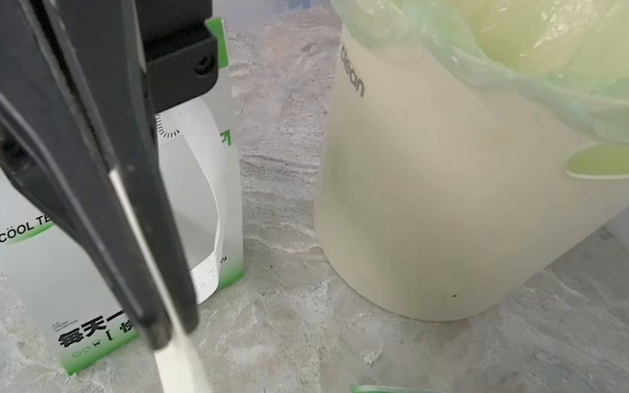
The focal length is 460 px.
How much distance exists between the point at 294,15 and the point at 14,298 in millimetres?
594

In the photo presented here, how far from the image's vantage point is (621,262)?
606 mm

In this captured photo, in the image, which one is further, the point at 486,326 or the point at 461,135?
the point at 486,326

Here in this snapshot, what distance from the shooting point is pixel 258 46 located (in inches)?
28.55

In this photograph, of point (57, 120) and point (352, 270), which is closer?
point (57, 120)

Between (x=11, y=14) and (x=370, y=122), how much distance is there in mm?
303

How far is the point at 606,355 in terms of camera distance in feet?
1.76

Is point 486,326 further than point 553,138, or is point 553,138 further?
point 486,326

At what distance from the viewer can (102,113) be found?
2.84 inches

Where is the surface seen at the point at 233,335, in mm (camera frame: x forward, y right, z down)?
(463, -85, 131)

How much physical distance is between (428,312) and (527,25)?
26.8 centimetres

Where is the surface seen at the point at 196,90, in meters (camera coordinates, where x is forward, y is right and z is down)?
(0.144, -0.039, -0.032)

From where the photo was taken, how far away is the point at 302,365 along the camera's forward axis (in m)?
0.46

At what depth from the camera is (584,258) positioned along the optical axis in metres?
0.60

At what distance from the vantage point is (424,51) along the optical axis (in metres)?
0.28

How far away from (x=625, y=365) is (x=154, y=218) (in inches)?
22.77

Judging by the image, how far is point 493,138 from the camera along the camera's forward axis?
0.30m
